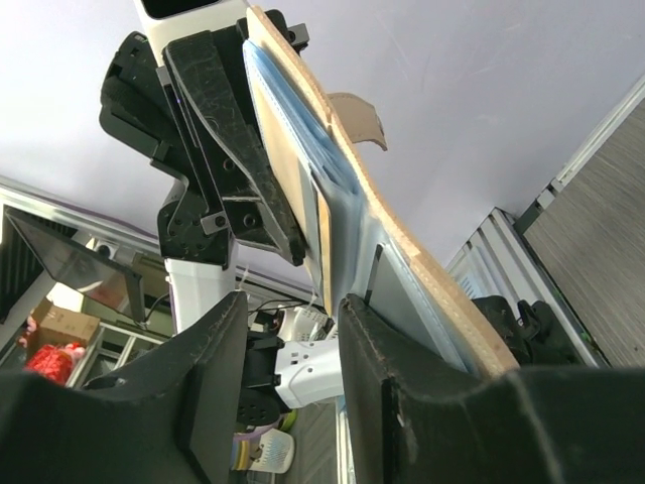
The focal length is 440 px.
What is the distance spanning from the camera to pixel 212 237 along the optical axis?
0.346m

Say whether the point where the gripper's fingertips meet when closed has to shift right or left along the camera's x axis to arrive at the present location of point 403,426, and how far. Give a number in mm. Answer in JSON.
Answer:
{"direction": "right", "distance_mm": 22}

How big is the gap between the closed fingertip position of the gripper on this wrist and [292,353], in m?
0.370

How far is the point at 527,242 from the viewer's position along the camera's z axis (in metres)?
0.648

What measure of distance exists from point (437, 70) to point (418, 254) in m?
0.579

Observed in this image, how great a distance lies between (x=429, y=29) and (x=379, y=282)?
55.8cm

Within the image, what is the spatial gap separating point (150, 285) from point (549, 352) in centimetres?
58.9

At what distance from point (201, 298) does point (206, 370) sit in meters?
0.317

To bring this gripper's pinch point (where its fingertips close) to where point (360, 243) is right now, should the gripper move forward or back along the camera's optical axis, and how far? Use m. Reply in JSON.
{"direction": "back", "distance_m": 0.034}

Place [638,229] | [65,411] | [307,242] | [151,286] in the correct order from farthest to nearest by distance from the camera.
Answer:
[151,286] → [638,229] → [307,242] → [65,411]

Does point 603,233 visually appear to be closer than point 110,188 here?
Yes

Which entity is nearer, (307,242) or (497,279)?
(307,242)

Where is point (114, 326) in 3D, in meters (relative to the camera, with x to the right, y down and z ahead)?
(-2.004, 0.810, 4.067)

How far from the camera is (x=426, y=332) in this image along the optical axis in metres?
0.098

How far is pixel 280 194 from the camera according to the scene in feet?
0.540

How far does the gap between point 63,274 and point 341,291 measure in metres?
0.755

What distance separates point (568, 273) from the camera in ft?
1.769

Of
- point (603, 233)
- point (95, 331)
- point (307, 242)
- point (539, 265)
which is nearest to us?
point (307, 242)

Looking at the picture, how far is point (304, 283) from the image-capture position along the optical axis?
0.807m

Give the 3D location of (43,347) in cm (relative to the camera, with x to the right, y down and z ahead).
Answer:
(-242.3, 91.6, 362.3)

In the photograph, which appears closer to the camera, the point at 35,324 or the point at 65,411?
the point at 65,411

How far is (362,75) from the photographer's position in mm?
608

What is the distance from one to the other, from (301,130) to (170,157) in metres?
0.218

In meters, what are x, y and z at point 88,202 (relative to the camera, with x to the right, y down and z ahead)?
(-0.389, -0.066, 0.701)

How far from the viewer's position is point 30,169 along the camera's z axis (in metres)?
0.667

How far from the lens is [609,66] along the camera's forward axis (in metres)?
0.605

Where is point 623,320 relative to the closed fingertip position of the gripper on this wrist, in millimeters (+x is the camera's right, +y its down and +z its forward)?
(315, 59, 304)
